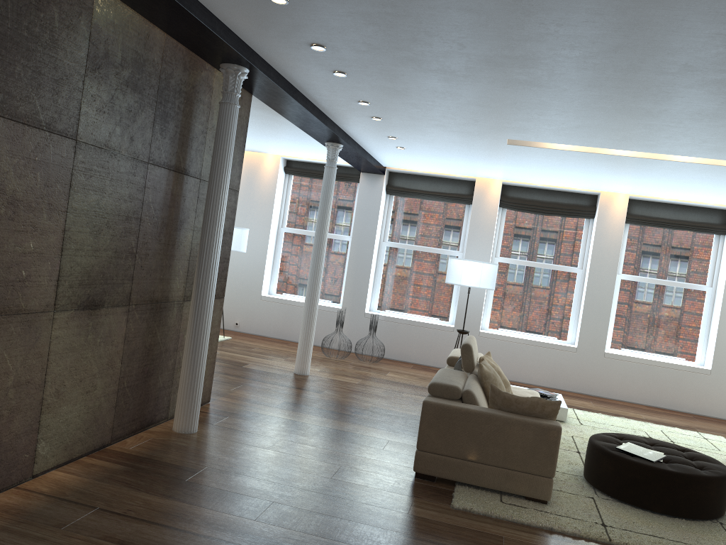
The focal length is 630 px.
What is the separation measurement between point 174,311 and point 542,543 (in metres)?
3.17

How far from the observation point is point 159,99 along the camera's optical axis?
4405 millimetres

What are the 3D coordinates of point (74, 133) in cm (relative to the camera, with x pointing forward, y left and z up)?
(362, 166, 80)

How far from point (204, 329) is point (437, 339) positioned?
18.0 ft

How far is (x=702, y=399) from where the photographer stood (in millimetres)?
8999

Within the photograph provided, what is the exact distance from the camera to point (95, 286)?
13.2 feet

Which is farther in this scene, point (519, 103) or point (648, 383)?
point (648, 383)

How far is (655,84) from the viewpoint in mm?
4226

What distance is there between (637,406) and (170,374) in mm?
6786

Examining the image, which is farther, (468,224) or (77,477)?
(468,224)

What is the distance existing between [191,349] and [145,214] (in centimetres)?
113

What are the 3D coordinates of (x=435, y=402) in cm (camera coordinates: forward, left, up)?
(465, -54, -96)

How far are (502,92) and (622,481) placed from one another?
3.10 metres

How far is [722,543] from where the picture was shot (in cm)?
420

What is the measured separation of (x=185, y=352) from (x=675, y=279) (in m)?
7.57

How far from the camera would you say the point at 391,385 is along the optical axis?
7951 millimetres

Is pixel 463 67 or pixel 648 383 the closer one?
pixel 463 67

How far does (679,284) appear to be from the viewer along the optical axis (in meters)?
9.38

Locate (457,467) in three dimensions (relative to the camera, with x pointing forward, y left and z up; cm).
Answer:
(458, -69, -142)

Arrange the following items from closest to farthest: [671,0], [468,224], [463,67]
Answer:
[671,0], [463,67], [468,224]

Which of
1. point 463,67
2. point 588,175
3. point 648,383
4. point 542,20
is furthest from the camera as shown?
point 648,383

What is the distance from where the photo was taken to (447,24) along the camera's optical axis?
370cm

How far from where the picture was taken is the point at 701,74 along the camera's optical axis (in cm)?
392
